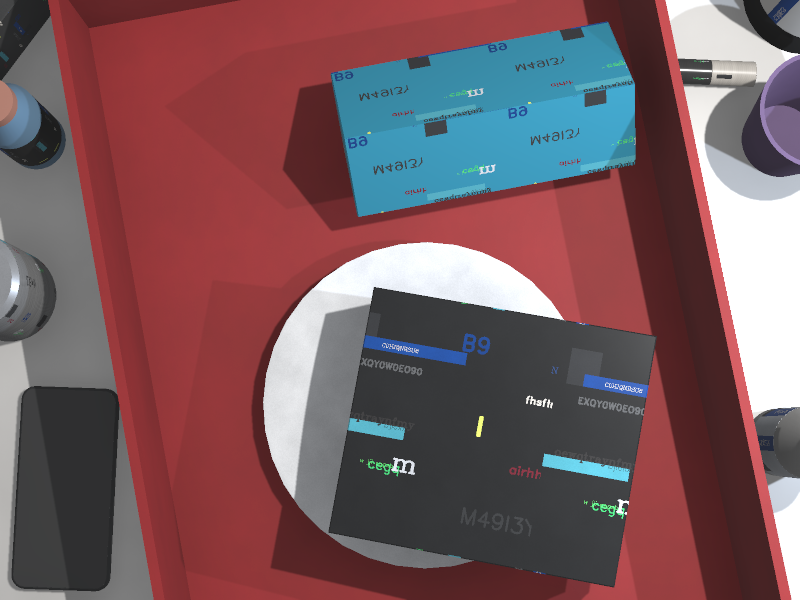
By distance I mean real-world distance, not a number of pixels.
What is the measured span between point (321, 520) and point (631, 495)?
0.223m

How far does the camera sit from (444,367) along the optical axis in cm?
101.7

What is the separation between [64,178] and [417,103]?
0.274 meters

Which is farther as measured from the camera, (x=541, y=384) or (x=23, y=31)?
(x=23, y=31)

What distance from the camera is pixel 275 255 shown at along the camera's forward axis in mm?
1124

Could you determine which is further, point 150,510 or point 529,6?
point 529,6

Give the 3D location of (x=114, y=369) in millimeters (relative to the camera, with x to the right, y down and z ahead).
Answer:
(-184, 45, 999)

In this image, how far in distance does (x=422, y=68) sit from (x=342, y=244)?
143 mm

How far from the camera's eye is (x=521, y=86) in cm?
104.6

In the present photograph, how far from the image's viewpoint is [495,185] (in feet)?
3.537

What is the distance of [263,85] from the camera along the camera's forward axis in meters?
1.135

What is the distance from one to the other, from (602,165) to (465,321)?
0.158 metres

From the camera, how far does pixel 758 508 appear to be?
3.296 feet

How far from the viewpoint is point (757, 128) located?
1055 millimetres

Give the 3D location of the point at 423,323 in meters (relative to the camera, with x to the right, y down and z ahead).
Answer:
(0.015, 0.015, 1.022)

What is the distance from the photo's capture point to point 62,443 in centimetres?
110.5

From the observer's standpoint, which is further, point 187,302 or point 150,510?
point 187,302
